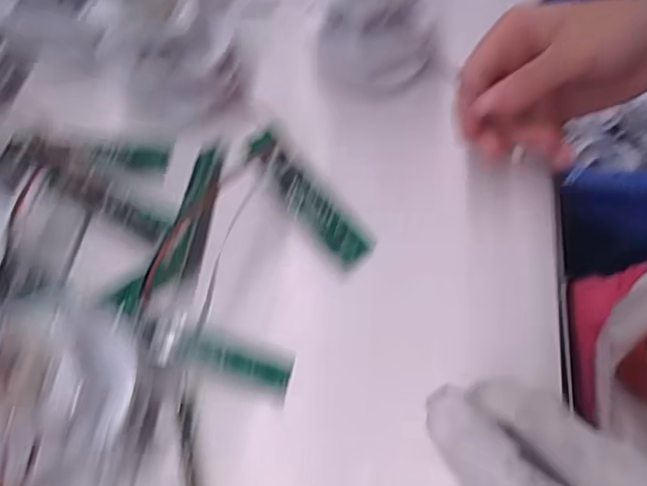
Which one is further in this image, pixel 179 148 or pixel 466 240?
pixel 179 148

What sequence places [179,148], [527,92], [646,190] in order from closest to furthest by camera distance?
[527,92] < [179,148] < [646,190]

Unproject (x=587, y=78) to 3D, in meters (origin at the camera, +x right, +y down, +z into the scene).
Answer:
(0.124, -0.077, 0.267)

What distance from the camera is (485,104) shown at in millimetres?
273

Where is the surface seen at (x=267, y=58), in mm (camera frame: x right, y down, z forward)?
(-36, -119, 380)

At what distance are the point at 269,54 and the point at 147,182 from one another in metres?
0.12

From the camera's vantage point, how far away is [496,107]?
272 mm

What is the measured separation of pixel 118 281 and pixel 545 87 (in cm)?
22.6

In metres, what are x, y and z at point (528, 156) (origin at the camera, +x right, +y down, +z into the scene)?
(0.099, -0.042, 0.279)

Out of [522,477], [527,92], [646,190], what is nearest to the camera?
[522,477]

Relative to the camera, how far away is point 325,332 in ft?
0.92

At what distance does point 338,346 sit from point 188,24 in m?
0.18

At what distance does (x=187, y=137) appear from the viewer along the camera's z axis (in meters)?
0.34

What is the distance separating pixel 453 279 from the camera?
0.28 m

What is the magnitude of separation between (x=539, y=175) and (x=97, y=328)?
211 mm

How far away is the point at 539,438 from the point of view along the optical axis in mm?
178

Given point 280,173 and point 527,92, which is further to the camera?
point 280,173

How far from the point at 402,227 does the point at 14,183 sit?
210 millimetres

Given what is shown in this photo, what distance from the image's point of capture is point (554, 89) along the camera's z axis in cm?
26.7

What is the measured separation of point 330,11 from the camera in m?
0.30

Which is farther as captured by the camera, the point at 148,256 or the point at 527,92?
the point at 148,256

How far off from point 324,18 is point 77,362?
7.90 inches

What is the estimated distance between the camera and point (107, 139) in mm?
338
